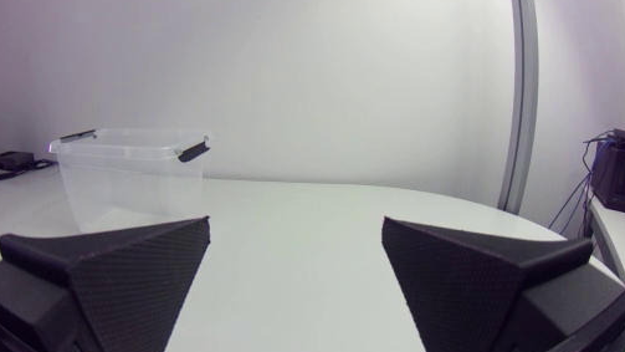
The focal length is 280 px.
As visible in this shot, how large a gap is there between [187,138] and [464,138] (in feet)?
2.57

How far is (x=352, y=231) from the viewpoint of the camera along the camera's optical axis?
529 millimetres

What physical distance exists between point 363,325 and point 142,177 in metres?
0.35

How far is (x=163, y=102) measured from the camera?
739 millimetres

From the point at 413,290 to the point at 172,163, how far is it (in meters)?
0.37

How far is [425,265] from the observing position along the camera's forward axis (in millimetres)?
76

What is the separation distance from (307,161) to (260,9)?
1.483ft

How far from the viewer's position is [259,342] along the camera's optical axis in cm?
26.3

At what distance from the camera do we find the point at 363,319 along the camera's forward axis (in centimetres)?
30.6

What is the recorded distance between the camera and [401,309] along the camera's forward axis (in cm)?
32.1

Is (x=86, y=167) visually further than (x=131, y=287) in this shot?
Yes

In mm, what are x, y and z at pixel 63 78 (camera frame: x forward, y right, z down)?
(685, -905, -332)

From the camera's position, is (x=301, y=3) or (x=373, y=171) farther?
(x=373, y=171)

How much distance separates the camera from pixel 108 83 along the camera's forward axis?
707 mm

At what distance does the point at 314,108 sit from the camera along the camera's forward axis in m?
0.76

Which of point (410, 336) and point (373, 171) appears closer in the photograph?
point (410, 336)

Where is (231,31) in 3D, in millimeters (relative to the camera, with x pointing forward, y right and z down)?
(686, -222, -396)

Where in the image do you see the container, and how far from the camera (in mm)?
[132,173], 352 mm
